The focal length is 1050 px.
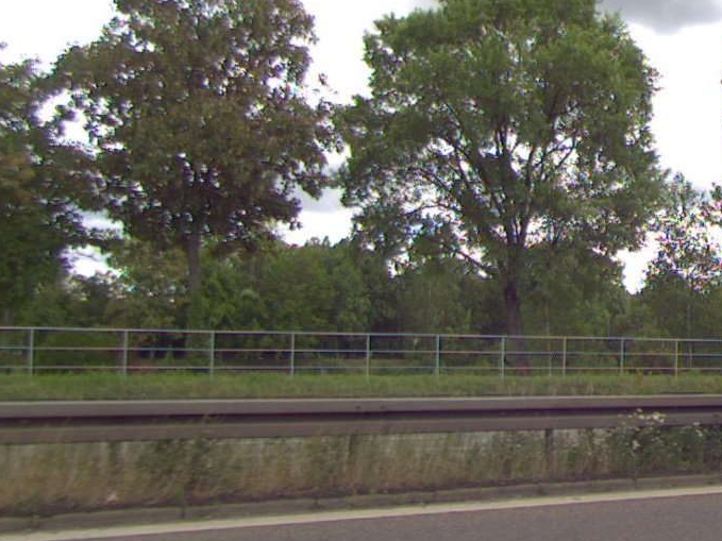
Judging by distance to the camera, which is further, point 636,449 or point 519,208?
point 519,208

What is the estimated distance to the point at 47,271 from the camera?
32.2 m

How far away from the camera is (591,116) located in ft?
105

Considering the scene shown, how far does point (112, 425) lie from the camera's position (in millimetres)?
8700

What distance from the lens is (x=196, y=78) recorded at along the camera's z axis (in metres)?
34.3

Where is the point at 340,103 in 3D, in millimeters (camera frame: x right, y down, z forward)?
(-537, -5599, 37917)

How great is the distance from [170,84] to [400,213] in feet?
29.0

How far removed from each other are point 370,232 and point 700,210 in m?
17.5

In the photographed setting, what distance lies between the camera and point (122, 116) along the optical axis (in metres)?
29.9

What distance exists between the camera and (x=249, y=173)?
29.9 meters

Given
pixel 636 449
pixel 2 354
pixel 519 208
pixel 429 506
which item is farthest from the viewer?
pixel 519 208

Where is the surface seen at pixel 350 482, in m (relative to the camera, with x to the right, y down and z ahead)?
(-0.07, 1.67, 8.75)

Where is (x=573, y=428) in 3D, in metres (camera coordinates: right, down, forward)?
(2.10, 1.51, 10.21)

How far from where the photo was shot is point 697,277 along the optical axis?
41.9 m

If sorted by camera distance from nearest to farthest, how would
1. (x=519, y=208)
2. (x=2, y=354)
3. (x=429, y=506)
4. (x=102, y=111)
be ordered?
(x=429, y=506) → (x=2, y=354) → (x=102, y=111) → (x=519, y=208)

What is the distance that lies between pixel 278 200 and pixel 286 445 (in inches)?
869

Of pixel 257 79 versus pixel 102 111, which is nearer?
pixel 257 79

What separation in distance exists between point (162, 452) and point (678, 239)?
3537cm

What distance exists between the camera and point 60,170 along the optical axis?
33.1 m

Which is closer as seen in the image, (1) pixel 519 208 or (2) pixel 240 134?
(2) pixel 240 134

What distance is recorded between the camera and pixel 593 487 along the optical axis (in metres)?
9.10

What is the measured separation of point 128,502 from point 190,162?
2339 centimetres

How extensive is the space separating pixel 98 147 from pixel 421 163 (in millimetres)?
12007
